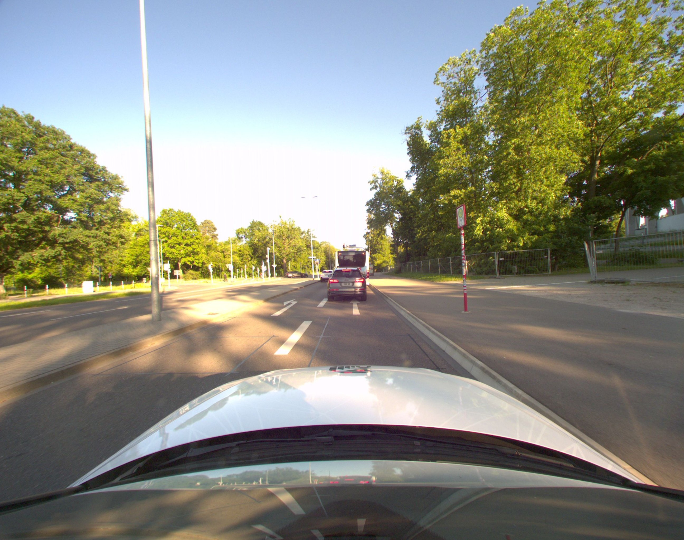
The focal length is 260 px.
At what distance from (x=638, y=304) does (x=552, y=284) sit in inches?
260

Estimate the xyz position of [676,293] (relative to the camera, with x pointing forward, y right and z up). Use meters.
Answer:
(7.73, 9.96, -0.74)

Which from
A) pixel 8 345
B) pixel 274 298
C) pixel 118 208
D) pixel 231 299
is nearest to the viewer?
pixel 8 345

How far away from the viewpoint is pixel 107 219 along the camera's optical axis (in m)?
31.4

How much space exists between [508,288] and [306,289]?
44.2ft

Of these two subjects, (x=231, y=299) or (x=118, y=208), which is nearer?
(x=231, y=299)

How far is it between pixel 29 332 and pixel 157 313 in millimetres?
2738

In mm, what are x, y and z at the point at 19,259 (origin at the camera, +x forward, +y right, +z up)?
(28902, -36962, 1059)

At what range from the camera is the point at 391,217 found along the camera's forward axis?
43.9 metres

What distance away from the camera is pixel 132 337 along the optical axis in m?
5.40

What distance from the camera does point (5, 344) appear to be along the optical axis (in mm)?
5525

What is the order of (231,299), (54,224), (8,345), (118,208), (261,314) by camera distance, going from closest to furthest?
1. (8,345)
2. (261,314)
3. (231,299)
4. (54,224)
5. (118,208)

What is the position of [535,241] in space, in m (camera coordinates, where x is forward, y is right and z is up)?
(19.59, 14.48, 2.06)

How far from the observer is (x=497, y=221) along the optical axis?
22.5 meters

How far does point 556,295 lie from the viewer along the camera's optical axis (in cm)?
913

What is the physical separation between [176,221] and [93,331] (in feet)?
264

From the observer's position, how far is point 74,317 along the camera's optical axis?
8995 mm

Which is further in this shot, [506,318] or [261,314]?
[261,314]

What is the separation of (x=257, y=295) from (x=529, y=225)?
72.6ft

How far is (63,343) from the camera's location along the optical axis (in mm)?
4992

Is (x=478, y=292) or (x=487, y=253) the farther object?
(x=487, y=253)

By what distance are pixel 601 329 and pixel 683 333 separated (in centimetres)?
98

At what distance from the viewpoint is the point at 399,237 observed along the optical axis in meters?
55.4
